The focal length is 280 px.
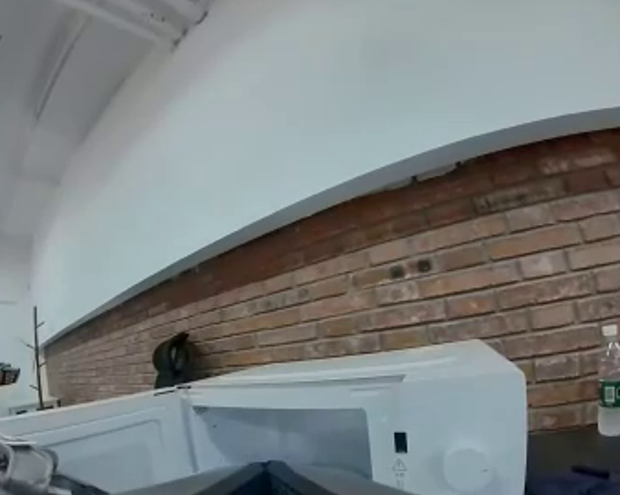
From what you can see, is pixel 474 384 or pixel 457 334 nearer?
pixel 474 384

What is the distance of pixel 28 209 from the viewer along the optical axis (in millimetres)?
2746

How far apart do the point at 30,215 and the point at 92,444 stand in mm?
4483

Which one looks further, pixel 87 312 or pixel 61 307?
pixel 61 307

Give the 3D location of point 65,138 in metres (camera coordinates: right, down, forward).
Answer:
(-2.225, -1.209, 2.103)

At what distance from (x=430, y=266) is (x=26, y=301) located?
5060 mm

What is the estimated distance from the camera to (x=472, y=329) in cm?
61.6

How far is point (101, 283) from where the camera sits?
4.642ft

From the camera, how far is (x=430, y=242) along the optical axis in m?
0.714

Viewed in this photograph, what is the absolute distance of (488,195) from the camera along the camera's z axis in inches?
26.35

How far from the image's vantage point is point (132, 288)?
121.3 centimetres

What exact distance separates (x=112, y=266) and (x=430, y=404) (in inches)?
65.54

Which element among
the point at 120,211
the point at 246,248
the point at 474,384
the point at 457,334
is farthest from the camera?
the point at 120,211

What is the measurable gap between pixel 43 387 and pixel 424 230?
188.96 inches

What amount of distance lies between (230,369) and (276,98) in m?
0.978

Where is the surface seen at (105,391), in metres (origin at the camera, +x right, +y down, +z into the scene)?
(-1.521, 0.987, 1.519)

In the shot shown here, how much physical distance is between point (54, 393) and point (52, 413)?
166.62 inches

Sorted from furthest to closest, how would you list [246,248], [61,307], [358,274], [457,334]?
[61,307], [246,248], [358,274], [457,334]

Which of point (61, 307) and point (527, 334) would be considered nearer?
point (527, 334)

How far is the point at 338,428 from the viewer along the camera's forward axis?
19.26 inches

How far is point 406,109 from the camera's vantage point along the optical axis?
688 mm

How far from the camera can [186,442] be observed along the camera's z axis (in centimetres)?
31.8

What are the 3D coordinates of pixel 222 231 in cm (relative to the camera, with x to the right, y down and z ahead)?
(-28.7, -5.9, 91.5)
